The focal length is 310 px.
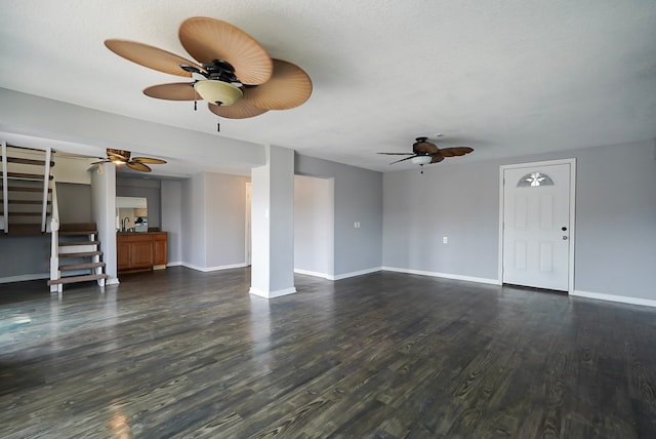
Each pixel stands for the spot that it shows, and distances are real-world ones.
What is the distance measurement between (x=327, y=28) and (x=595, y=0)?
4.35ft

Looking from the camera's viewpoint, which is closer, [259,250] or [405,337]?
[405,337]

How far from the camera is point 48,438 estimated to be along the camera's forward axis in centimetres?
173

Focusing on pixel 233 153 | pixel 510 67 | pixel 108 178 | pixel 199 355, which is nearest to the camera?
pixel 510 67

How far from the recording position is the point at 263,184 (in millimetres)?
4688

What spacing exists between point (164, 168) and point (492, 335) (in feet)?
21.3

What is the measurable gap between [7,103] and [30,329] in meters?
2.36

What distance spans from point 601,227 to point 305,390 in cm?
498

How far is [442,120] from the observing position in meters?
3.39

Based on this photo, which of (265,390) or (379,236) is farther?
(379,236)

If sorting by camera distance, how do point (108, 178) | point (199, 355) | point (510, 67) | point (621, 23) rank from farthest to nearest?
point (108, 178) > point (199, 355) > point (510, 67) > point (621, 23)

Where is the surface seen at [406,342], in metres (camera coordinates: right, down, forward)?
(0.77, 1.21, 3.07)

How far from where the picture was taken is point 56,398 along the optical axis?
212cm

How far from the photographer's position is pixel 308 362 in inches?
104

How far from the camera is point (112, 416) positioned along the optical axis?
192 cm

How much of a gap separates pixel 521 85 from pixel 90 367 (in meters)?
4.17

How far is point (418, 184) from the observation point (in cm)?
659

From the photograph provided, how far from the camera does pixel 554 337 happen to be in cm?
318

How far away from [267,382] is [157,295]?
331 cm

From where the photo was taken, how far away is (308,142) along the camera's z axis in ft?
14.4

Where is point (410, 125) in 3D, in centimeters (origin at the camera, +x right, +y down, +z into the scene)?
(95, -108, 359)

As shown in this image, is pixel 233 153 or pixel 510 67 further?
pixel 233 153

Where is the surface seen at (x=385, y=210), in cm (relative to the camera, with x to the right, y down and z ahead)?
(133, -20, 714)
